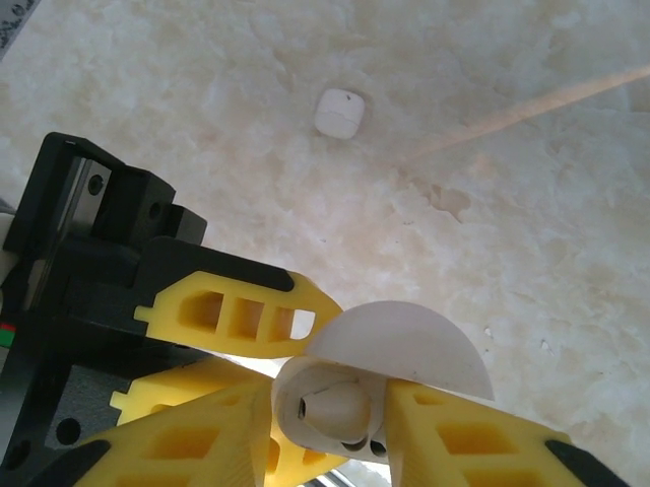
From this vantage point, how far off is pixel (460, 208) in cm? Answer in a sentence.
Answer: The camera is 38.2 cm from pixel (460, 208).
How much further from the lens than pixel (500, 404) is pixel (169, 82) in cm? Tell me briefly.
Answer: 6.6 cm more distance.
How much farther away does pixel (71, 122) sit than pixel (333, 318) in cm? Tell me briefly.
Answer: 34.7 cm farther.
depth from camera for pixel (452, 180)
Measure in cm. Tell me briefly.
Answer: Maybe 38.5 cm.
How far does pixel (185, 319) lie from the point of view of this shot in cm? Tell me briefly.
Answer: About 10.2 cm.
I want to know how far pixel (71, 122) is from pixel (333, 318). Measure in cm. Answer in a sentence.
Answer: That's roughly 47.9 cm.
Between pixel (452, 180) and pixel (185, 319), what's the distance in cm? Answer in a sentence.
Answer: They're about 33.5 cm apart.
